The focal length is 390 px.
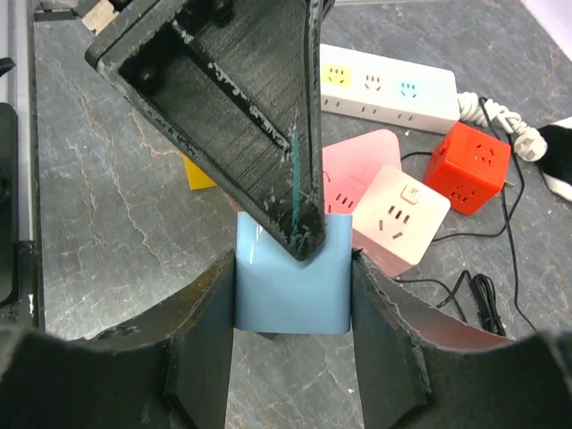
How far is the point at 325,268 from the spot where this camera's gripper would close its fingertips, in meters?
0.02

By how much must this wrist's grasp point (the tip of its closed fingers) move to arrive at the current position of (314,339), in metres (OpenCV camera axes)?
(0.020, 0.085, 0.167)

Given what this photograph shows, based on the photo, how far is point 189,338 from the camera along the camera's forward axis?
77 mm

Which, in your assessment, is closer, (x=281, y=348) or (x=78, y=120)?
(x=281, y=348)

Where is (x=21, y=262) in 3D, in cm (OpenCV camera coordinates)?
(-21.0, 3.8, 31.2)

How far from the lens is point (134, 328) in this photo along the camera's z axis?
7.8cm

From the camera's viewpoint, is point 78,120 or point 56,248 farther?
point 78,120

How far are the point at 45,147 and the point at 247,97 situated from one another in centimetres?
32.8

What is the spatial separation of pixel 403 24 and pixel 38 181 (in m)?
0.49

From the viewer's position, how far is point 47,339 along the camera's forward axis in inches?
1.60

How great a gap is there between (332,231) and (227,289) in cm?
4.0

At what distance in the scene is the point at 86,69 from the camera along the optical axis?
0.42 meters

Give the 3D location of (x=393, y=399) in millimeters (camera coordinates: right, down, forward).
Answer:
(22, 37, 77)

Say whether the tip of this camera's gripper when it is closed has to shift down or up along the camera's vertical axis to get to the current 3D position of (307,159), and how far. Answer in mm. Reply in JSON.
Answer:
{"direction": "up", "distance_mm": 35}

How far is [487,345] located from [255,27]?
10.6cm

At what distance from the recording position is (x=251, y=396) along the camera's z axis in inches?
11.44

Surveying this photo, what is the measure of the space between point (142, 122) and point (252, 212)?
1.036ft

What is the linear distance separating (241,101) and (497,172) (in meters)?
0.31

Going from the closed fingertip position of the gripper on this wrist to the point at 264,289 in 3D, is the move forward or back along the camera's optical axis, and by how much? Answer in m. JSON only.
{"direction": "back", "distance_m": 0.019}

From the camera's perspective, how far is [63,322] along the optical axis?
29.8 centimetres

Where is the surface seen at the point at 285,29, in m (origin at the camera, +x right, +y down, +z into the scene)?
(0.000, -0.058, 0.120)

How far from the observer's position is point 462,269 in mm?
366

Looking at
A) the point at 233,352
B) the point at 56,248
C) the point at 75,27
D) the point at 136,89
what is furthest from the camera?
the point at 75,27

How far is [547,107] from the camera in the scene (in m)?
0.50

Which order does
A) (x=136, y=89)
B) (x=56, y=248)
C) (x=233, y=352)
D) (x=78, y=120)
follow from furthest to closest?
(x=78, y=120), (x=56, y=248), (x=233, y=352), (x=136, y=89)

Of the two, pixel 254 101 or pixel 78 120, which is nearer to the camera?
pixel 254 101

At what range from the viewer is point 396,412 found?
0.247 feet
